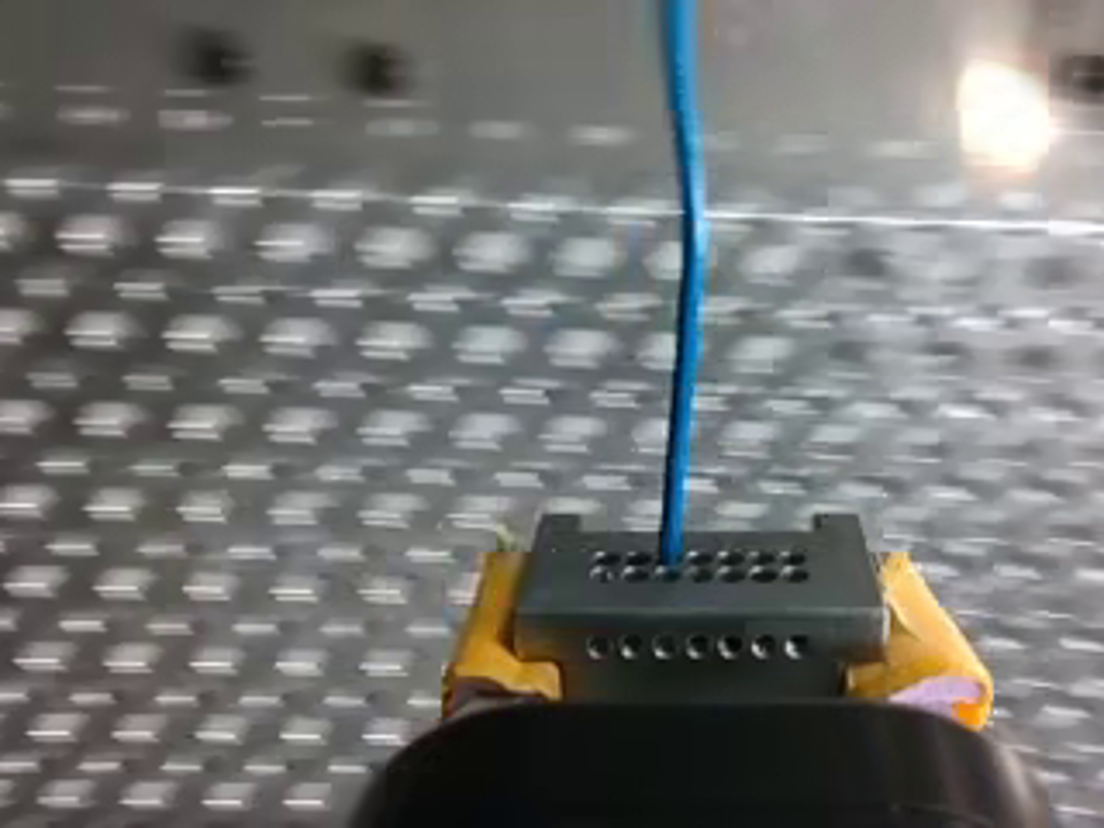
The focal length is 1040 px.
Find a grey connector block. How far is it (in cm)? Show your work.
Pixel: (743, 626)
Edge pixels: (515, 607), (884, 607)
Span in the image = 884 − 515 = 369 px
Physical span ≈ 4.0 cm
Depth = focal length × physical span / span in the image = 1040 × 4.0 / 369 = 11.3 cm
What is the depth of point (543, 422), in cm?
23.1
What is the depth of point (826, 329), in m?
0.226
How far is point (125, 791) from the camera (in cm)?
26.0
